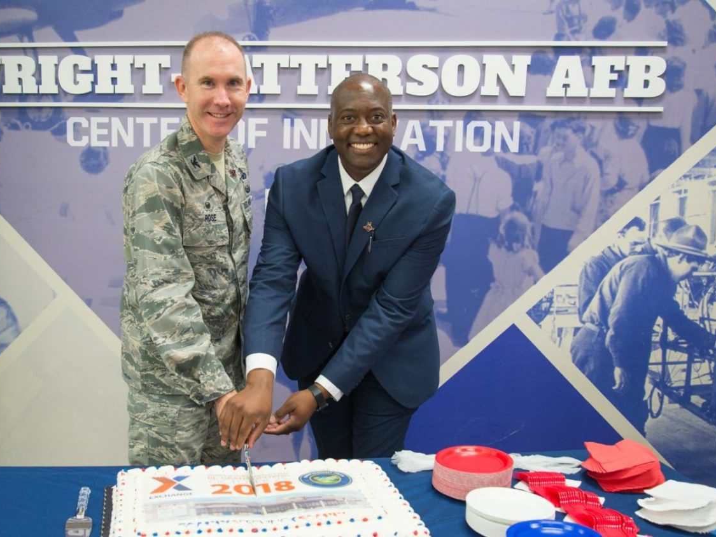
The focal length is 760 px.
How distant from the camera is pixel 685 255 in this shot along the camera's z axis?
10.7 ft

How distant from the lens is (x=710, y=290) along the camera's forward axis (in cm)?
329

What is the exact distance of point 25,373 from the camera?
3.27m

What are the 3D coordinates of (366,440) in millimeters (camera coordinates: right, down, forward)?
(25, 523, 2318)

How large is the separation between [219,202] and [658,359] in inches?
84.9

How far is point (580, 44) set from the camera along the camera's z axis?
3133 millimetres

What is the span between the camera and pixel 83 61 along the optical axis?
10.1 ft

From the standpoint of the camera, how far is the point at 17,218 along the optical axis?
3.17 metres

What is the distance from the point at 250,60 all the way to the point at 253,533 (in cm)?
220

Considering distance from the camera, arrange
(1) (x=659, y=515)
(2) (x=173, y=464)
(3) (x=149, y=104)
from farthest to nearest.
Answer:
1. (3) (x=149, y=104)
2. (2) (x=173, y=464)
3. (1) (x=659, y=515)

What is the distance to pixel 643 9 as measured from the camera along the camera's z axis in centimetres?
315

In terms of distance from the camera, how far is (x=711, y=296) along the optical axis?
3297mm

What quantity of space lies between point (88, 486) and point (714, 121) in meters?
2.81

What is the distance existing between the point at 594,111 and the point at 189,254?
6.30 feet

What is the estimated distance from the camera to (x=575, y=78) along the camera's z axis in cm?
315

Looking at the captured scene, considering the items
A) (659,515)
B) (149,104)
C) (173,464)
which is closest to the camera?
(659,515)

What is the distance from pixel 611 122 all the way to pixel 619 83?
16cm

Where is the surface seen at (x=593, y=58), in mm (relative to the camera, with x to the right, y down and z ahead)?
(957, -856, 3145)

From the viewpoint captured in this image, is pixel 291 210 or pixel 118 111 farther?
pixel 118 111

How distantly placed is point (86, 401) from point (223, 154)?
1.65m

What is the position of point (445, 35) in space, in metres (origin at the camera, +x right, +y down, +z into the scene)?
(0.35, -0.95, 3.12)

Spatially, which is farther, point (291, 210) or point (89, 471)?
point (291, 210)

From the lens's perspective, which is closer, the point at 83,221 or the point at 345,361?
the point at 345,361
